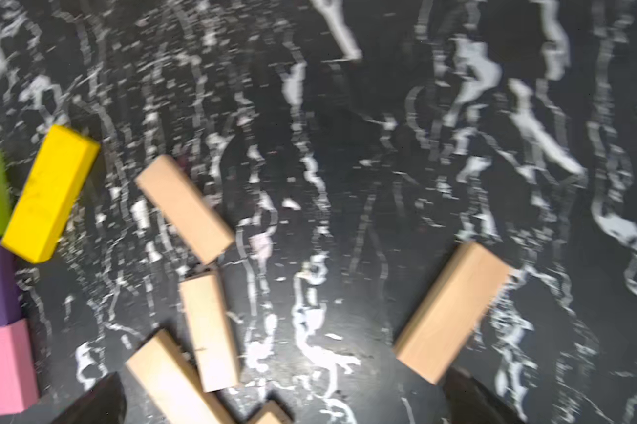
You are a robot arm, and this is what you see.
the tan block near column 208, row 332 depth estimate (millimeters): 231
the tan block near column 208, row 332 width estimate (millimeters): 30
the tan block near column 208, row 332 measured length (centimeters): 7.7
